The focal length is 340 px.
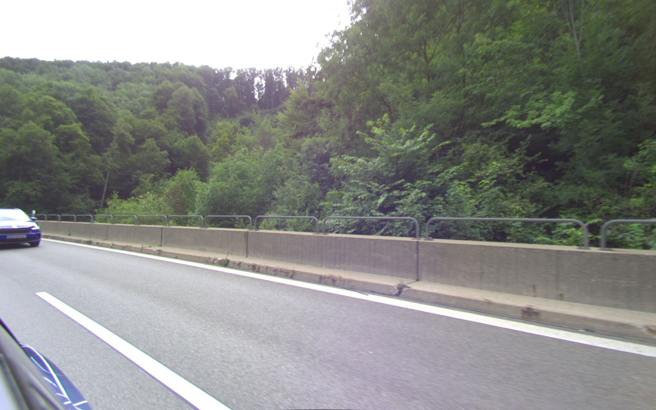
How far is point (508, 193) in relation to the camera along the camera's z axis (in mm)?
12423

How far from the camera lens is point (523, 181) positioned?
1240 cm

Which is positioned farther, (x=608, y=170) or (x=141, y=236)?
(x=141, y=236)

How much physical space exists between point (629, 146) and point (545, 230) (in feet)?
11.8

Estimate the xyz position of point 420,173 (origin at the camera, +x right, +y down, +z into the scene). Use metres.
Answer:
(3.89, -1.19, 13.65)

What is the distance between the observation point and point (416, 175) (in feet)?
44.3

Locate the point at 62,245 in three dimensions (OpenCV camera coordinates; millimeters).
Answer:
(-12259, 1885, 16063)

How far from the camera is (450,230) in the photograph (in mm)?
10884

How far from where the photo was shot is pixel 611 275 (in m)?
4.33

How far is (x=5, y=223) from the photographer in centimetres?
1545

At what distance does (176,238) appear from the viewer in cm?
1174

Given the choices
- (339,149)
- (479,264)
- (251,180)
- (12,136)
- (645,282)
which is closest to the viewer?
(645,282)

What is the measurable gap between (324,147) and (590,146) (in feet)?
41.2

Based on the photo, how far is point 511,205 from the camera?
35.8 feet

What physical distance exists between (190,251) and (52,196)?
77.1 meters

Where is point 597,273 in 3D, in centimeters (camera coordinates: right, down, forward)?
(354, 88, 439)

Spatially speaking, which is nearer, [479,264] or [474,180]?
[479,264]

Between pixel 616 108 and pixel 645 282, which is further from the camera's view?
pixel 616 108

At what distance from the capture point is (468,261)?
214 inches

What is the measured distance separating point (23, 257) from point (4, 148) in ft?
251

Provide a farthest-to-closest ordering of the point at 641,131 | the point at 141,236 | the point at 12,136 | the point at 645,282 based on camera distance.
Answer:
the point at 12,136 > the point at 141,236 > the point at 641,131 > the point at 645,282

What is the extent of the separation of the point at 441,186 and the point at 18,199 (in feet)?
269

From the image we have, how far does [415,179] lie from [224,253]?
7.95m
